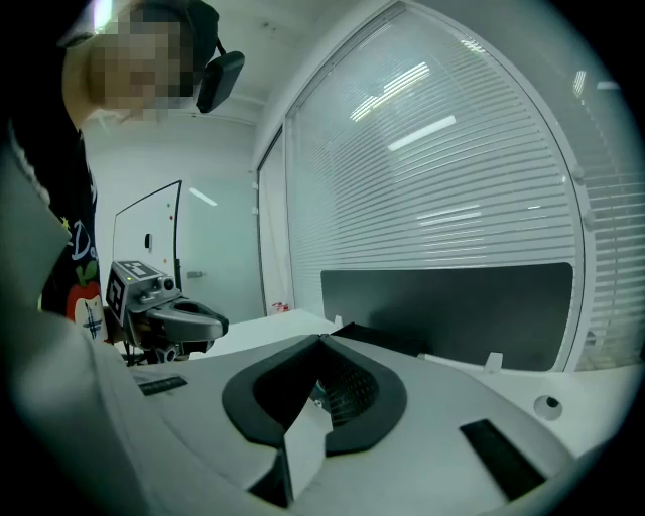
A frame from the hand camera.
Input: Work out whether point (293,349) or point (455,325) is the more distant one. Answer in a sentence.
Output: Point (455,325) is more distant.
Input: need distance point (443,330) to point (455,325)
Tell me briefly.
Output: Estimated: 0.032 m.
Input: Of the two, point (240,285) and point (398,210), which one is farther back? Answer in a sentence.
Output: I think point (240,285).
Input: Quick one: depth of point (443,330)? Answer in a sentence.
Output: That's 0.297 m.
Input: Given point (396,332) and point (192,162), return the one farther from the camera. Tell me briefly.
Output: Point (192,162), by depth.
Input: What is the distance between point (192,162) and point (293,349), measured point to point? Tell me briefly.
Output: 2.473 m or so.
